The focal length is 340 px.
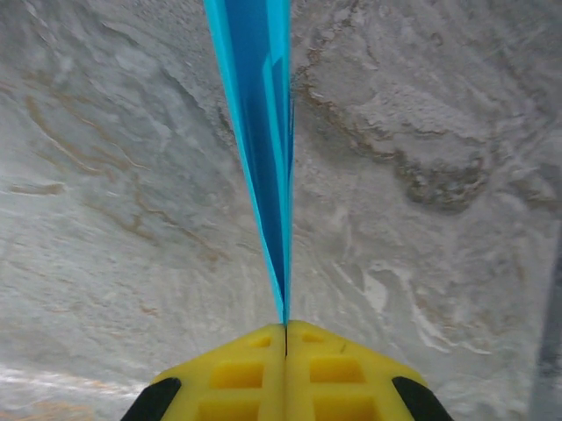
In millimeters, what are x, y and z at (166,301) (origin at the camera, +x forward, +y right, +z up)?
(210, -71, -55)

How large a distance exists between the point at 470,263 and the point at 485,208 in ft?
0.19

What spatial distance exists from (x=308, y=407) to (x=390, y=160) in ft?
0.84

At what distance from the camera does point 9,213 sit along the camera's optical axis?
0.18 meters

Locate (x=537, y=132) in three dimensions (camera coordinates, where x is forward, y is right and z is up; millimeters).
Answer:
(371, 279, 86)

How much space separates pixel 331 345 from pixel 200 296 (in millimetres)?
157

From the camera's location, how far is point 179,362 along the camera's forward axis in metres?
0.21

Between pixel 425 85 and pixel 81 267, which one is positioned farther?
pixel 425 85

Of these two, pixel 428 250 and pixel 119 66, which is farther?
pixel 428 250

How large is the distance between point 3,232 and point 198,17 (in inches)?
6.74

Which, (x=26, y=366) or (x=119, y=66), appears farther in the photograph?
(x=119, y=66)

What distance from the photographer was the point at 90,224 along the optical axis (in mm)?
194

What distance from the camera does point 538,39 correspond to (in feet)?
1.23

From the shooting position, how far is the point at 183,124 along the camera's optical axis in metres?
0.22

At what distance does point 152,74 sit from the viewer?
8.25 inches

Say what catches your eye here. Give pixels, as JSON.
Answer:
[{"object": "paper plane", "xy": [263, 132]}]

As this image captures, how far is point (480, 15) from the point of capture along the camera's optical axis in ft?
1.11

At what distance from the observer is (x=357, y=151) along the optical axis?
271 millimetres
